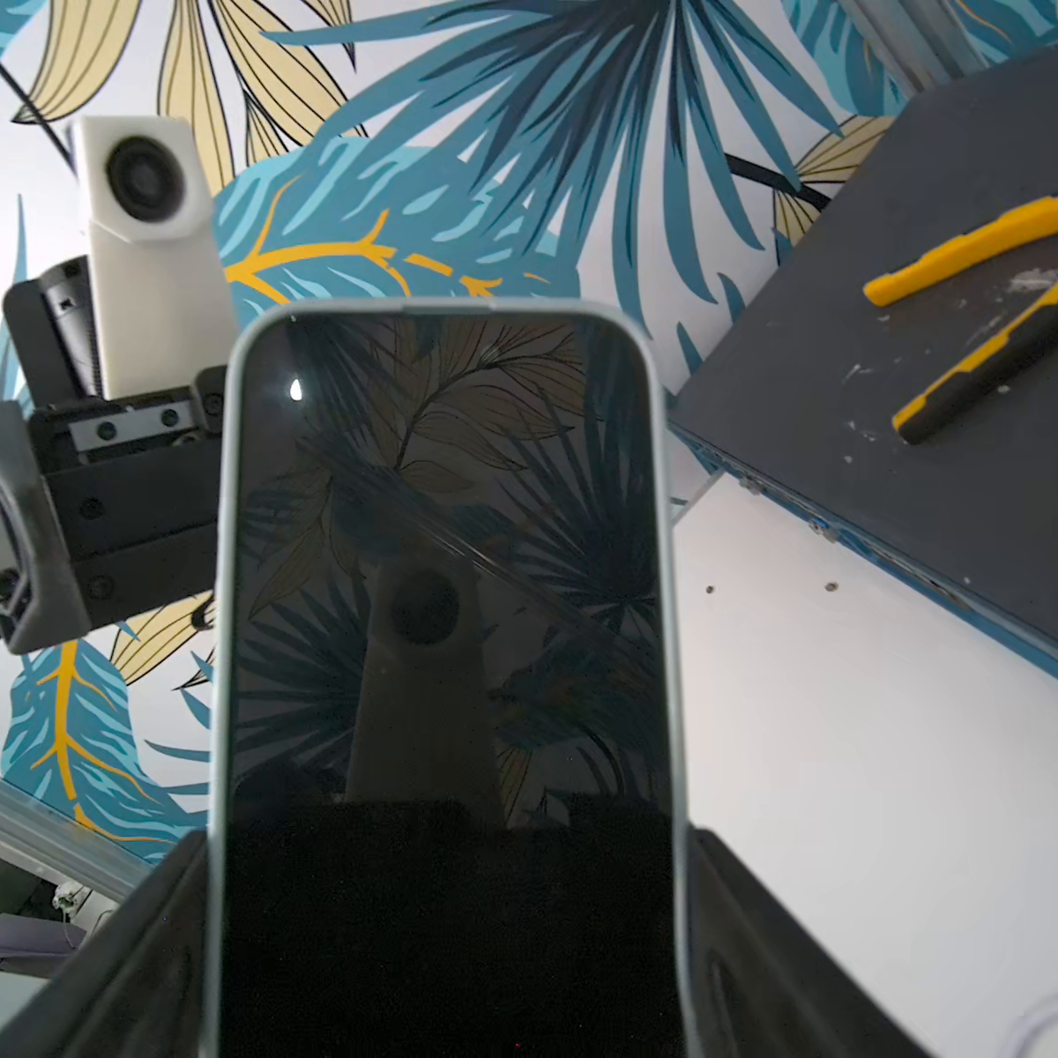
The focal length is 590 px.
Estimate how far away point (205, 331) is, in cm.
20.7
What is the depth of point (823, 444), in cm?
34.2
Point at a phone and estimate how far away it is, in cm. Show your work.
Location: (444, 828)
Opposite edges: (218, 679), (676, 675)
Size in pixels = √((676 - 218)² + (679 - 675)²) = 458 px
Physical size ≈ 7.1 cm
Depth = focal length · physical size / size in pixels = 590 · 7.1 / 458 = 9.1 cm
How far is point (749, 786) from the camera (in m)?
0.31
